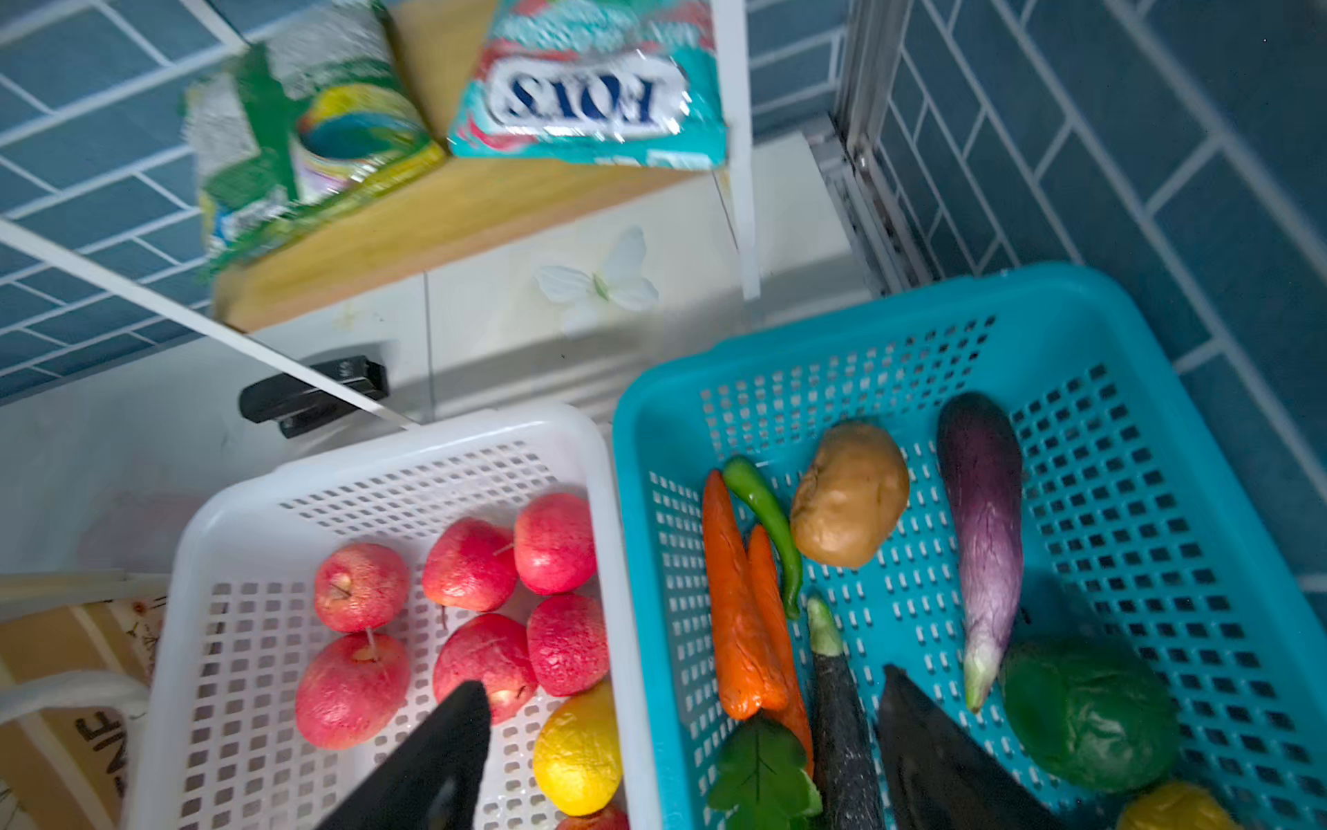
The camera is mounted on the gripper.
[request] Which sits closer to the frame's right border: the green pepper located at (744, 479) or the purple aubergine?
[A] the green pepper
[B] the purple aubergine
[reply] B
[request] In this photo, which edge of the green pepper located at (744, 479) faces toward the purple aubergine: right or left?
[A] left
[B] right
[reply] B
